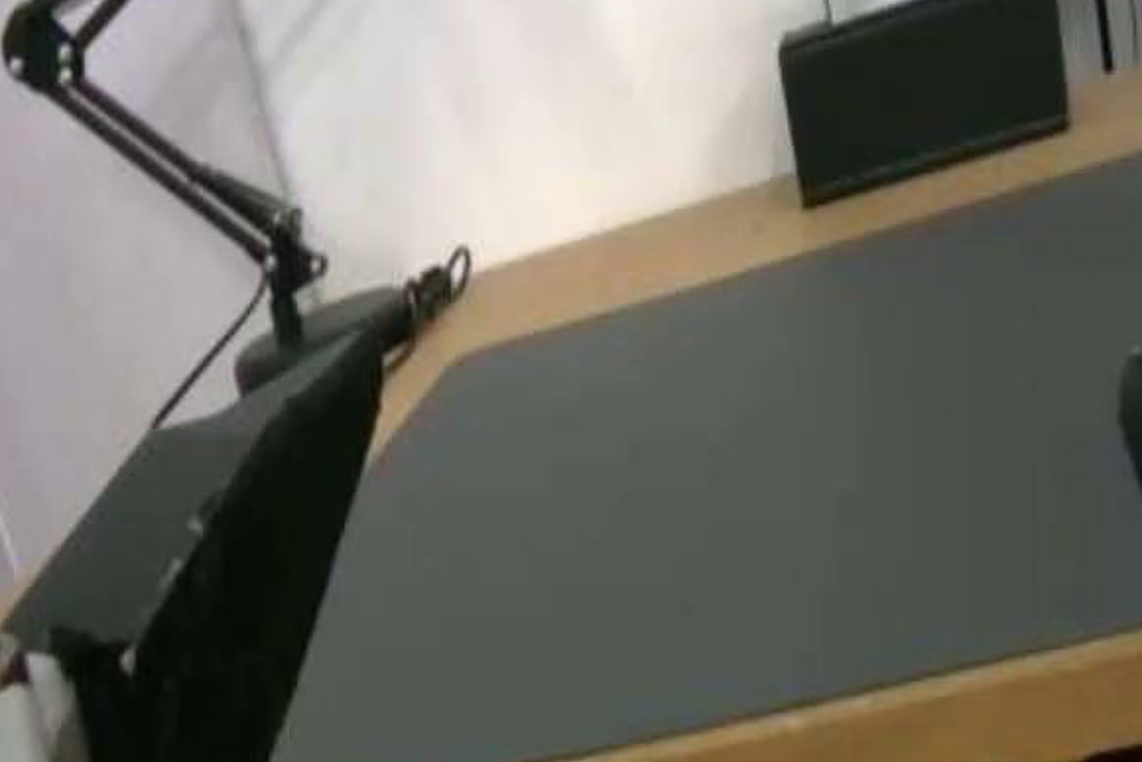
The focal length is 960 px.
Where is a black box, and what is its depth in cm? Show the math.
Location: (908, 89)
Opposite edges: (791, 119), (1060, 38)
Size in the image = sqrt((1060 - 791)^2 + (119 - 38)^2) = 281 px
Actual size ≈ 18.9 cm
Depth = focal length * actual size / size in the image = 960 * 18.9 / 281 = 64.6 cm
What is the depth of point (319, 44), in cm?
88.7
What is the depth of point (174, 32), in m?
0.865
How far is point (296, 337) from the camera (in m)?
0.756
